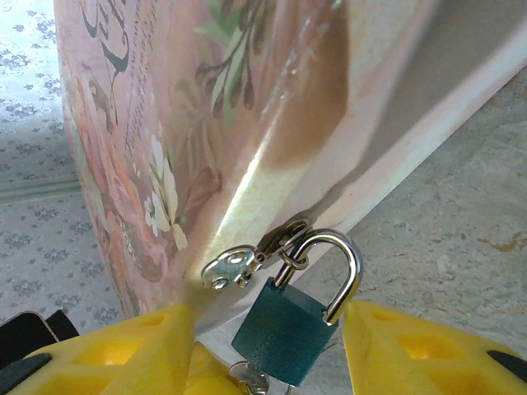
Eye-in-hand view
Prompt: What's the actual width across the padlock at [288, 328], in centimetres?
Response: 2.4 cm

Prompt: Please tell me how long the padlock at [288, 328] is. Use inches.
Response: 1.9 in

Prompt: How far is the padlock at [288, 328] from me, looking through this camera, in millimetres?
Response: 94 mm

